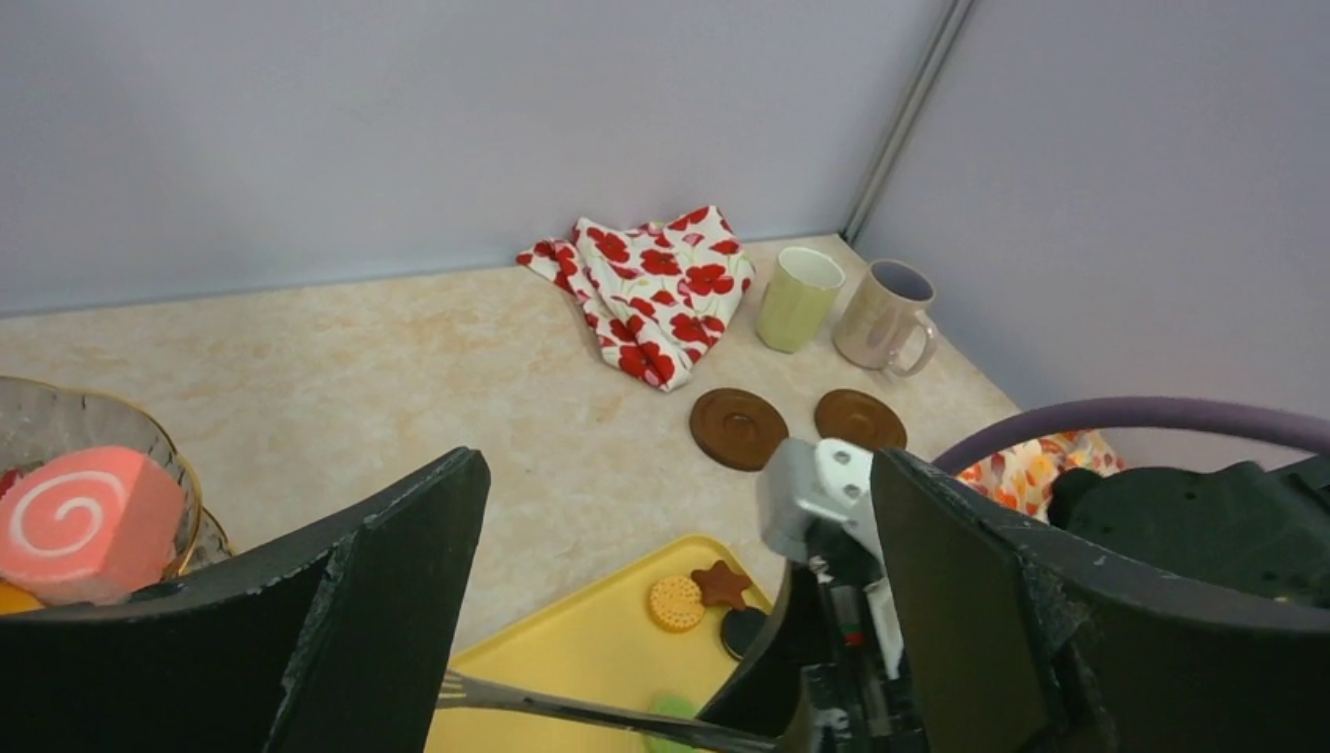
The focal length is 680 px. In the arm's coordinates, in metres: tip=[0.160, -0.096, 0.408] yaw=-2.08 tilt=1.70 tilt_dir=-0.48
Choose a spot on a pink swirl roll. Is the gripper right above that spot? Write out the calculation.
Pink swirl roll: pixel (88, 518)
Spot straight below the gripper: below the picture
Gap right in the picture: about -0.192 m
Gap up in the picture: about 0.052 m
Picture right, in the arm's axes = (cos(yaw), sin(yaw)) = (cos(-2.08), sin(-2.08)) = (-0.487, -0.873)
Picture up, in the arm's axes = (-sin(yaw), cos(yaw)) = (0.873, -0.487)
Move = gap right * picture right + gap up * picture up = -0.192 * (-0.487, -0.873) + 0.052 * (0.873, -0.487) = (0.139, 0.142) m
New position = tip + move = (0.160, -0.096) + (0.139, 0.142) = (0.299, 0.046) m
Length of the move = sqrt(0.139^2 + 0.142^2) = 0.199 m
Lined up (within 0.02 m)? 0.199 >= 0.02, so no
